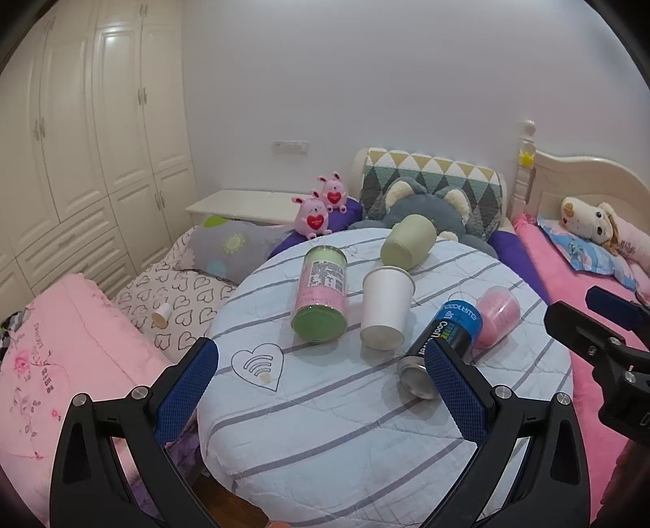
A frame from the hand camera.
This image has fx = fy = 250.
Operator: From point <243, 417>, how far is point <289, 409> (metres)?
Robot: 0.048 m
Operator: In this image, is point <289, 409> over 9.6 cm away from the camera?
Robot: yep
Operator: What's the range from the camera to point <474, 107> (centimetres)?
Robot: 84.2 cm
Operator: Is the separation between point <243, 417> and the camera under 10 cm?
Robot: nope
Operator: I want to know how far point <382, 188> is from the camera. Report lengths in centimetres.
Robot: 106.0 cm
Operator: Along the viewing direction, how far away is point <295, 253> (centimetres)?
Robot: 47.7 cm
